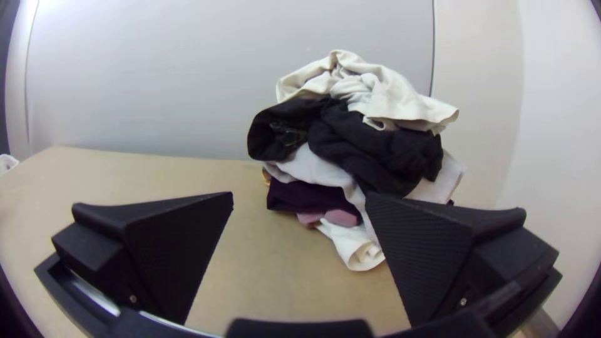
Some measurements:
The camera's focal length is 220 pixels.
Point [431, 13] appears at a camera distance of 0.57 m.
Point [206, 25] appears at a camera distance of 0.48 m.
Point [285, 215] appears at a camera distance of 0.33 m.
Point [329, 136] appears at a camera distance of 0.24 m.
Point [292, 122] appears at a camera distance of 0.29 m.
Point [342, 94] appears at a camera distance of 0.26 m.
